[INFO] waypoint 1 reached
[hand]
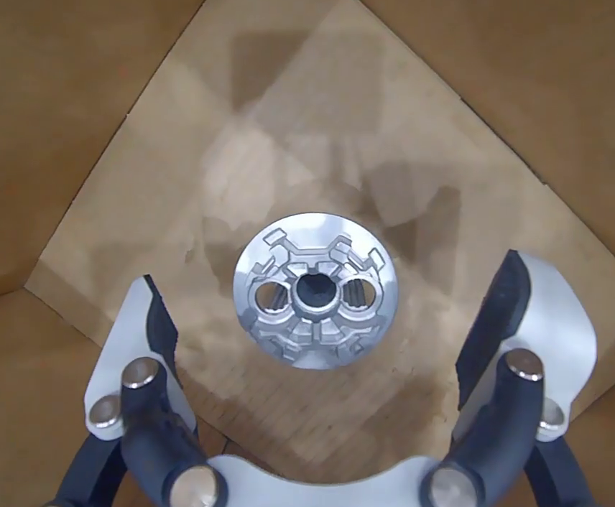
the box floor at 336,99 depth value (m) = 0.157
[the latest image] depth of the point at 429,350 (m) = 0.184
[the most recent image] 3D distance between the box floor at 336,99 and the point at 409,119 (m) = 0.035
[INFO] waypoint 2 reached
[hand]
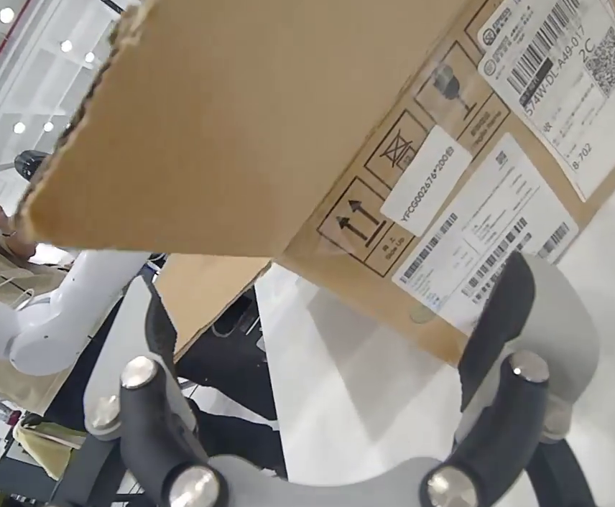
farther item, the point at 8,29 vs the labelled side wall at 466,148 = point at 8,29
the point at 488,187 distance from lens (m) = 0.176
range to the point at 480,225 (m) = 0.186
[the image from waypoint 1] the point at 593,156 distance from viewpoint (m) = 0.106
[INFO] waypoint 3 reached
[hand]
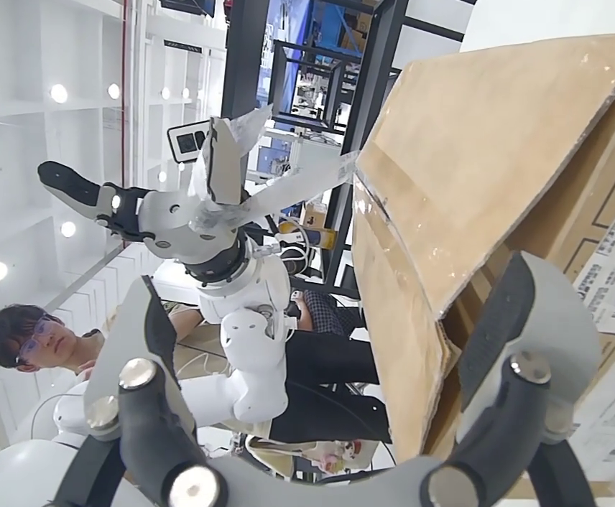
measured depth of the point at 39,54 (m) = 3.899
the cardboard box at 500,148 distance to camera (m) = 0.141
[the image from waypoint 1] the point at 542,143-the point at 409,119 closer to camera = point at 542,143
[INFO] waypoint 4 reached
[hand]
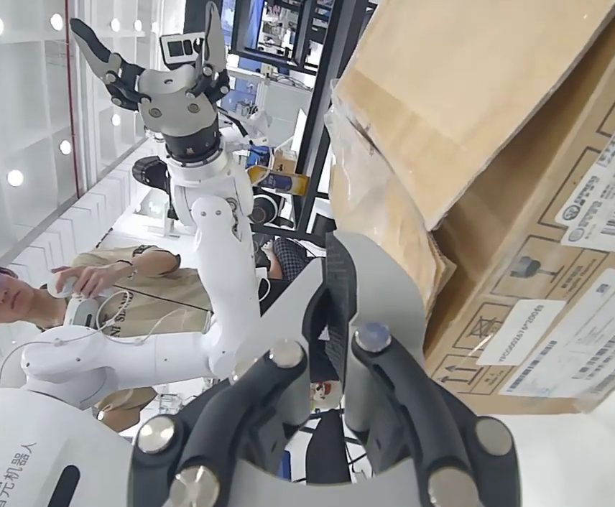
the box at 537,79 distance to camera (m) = 0.110
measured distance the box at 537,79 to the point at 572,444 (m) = 0.277
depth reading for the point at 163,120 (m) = 0.369
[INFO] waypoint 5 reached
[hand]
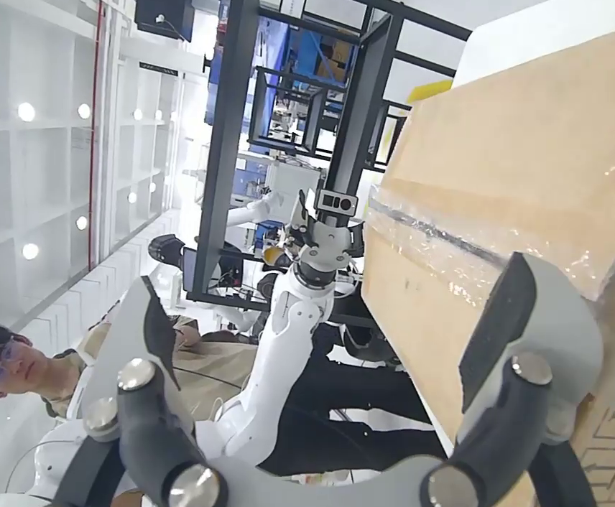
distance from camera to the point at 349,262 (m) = 0.511
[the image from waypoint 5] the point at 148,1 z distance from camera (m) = 3.385
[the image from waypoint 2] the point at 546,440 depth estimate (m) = 0.076
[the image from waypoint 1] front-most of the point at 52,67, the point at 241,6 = point at 52,67
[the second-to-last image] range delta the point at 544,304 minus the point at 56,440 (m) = -0.269
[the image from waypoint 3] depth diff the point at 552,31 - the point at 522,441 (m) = 0.290
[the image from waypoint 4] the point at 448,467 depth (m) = 0.057
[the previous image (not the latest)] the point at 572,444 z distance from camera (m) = 0.245
